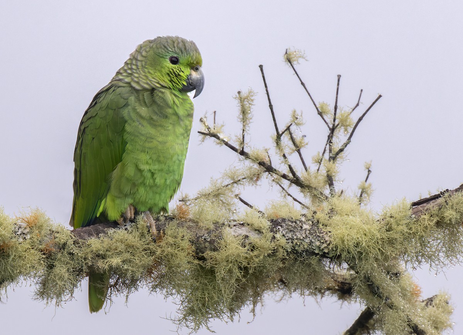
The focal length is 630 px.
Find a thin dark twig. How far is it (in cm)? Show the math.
Location: (261, 162)
Endpoints: (199, 119), (326, 198)
Apparent span = √((326 − 199)² + (198 − 119)²) = 150 px
Real span ≈ 17.5 cm
Distance = focal length × real span ÷ apparent span = 630 × 17.5 ÷ 150 = 73.5 cm
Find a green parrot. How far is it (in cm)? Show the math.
Location: (136, 140)
Endpoints: (90, 310), (175, 36)
Apparent span = √((175 − 90)² + (310 − 36)²) = 287 px
Real span ≈ 31.1 cm
Distance = focal length × real span ÷ apparent span = 630 × 31.1 ÷ 287 = 68.3 cm
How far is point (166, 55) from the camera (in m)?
0.71
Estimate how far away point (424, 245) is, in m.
0.61
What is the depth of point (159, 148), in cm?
66.3
